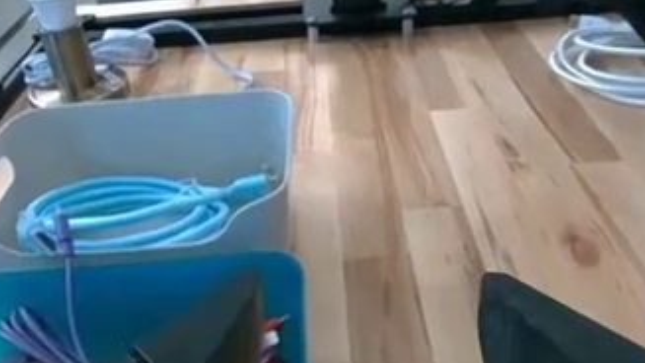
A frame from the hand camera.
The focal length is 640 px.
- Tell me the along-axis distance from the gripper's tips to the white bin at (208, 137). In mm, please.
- 366 millimetres
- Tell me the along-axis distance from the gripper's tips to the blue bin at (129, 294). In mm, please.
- 205 millimetres
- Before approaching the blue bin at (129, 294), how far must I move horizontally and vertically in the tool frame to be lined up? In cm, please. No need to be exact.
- 11 centimetres to the left, 11 centimetres down
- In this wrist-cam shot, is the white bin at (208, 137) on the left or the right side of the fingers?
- left
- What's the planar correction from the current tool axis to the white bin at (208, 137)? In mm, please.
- 95 millimetres to the left, 62 millimetres down
